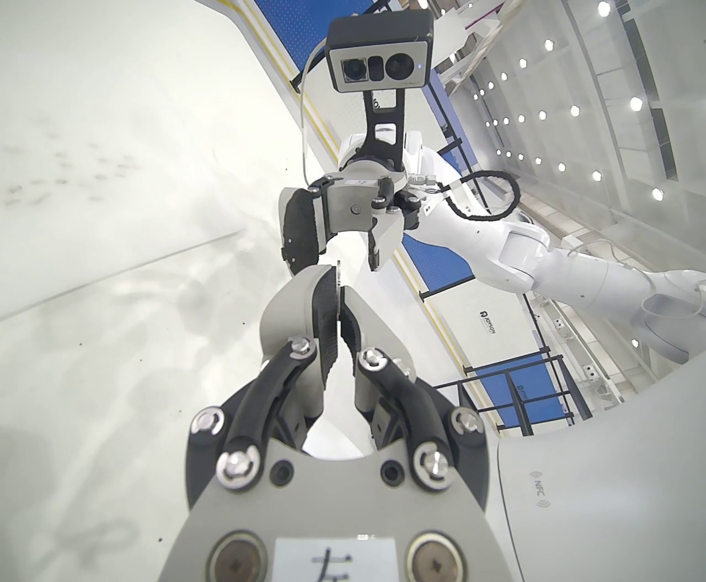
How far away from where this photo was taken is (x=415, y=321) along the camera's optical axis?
3.64 metres

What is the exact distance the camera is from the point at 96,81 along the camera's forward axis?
0.22m

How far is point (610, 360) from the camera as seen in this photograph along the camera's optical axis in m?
4.86

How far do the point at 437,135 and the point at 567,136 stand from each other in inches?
179.18

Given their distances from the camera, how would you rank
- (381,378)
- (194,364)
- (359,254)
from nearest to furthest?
(381,378) < (194,364) < (359,254)

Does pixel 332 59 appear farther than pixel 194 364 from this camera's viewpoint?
No

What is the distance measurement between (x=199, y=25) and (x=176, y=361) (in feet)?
1.78

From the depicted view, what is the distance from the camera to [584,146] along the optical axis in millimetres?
4691

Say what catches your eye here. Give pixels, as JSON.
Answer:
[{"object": "key", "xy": [338, 284]}]

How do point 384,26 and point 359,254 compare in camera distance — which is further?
point 359,254

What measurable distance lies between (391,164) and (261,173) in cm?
24.6

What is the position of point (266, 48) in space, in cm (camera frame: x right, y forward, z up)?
(-76.4, 249.1, 242.8)

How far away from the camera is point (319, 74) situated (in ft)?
8.74

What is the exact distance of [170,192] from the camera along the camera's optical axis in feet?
0.83

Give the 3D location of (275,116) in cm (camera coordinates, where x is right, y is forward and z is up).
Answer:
(-13.5, 52.0, 35.4)

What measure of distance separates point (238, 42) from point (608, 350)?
23.827 feet

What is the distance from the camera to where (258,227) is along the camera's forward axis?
1.159ft

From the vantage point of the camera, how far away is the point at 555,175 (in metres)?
5.86
